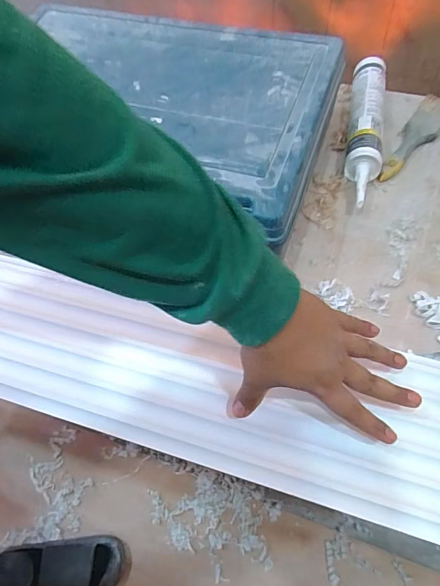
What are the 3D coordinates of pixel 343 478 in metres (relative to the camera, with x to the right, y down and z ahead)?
(0.116, 0.175, 0.354)

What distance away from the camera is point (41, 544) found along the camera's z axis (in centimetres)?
81.2

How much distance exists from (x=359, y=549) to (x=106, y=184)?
0.872 meters

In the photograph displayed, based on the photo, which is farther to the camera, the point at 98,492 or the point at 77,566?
the point at 98,492

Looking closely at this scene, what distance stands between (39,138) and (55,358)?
304 millimetres

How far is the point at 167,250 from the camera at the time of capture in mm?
253

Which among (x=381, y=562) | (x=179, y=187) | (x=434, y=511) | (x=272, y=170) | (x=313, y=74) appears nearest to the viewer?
(x=179, y=187)

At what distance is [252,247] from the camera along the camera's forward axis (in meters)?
0.266

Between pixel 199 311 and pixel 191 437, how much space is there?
0.169 meters

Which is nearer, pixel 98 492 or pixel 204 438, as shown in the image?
pixel 204 438

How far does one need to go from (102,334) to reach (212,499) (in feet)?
1.842

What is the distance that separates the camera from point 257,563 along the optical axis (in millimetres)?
770

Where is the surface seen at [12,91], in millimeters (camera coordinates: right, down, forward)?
(-96, -92, 198)

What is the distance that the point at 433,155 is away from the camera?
588 millimetres

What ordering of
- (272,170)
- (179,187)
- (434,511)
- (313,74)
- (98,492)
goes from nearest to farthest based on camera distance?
(179,187)
(434,511)
(272,170)
(313,74)
(98,492)

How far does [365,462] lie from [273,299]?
0.203m

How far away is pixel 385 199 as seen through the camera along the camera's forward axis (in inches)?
21.74

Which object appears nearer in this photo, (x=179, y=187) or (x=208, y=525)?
(x=179, y=187)

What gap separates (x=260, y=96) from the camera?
509mm

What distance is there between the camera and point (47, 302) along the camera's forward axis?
493 mm

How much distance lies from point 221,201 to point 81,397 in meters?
0.280

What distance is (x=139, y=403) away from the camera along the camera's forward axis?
413 mm

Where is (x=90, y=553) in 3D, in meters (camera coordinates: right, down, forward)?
(-0.266, 0.536, 0.771)
